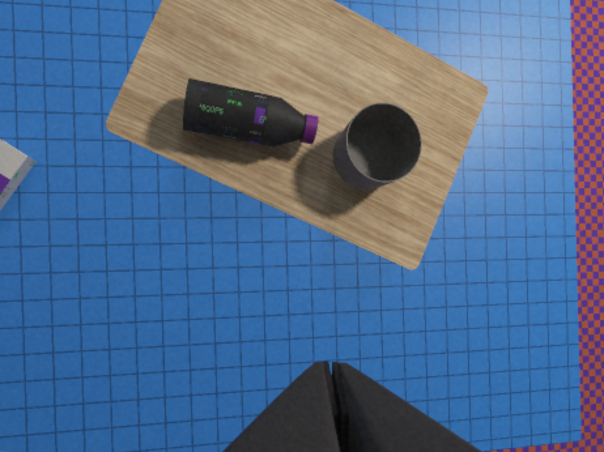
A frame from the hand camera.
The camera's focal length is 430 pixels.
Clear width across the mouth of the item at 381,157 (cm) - 8 cm
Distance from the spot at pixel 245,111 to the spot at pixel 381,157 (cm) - 17 cm
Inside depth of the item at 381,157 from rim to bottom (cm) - 5 cm
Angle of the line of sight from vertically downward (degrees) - 13 degrees
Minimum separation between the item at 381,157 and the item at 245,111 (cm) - 3 cm
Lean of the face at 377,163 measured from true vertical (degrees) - 90 degrees
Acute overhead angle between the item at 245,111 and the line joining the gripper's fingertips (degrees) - 7 degrees
